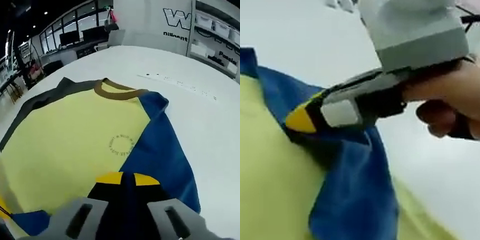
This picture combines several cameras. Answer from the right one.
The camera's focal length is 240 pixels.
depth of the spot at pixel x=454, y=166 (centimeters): 36.0
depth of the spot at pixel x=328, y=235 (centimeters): 15.9
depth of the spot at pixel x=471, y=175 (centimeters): 36.8
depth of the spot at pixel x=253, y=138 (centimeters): 20.8
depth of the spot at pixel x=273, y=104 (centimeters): 25.6
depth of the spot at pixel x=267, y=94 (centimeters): 26.2
